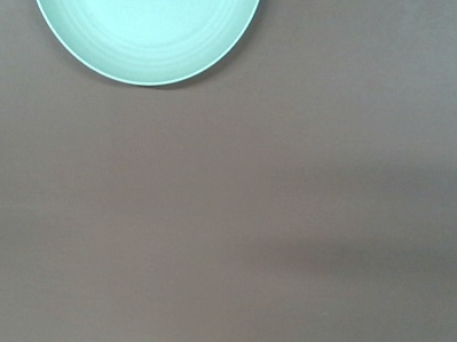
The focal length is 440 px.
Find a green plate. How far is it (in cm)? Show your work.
Location: (149, 13)
Edge pixels: (42, 13), (253, 13)
Size in the image = 253 - 42 = 211 px
Actual size ≈ 20.9 cm
Depth = focal length · actual size / size in the image = 440 · 20.9 / 211 = 43.6 cm
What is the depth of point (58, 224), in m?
0.532
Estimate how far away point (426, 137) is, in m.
0.480
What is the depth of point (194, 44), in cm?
45.4
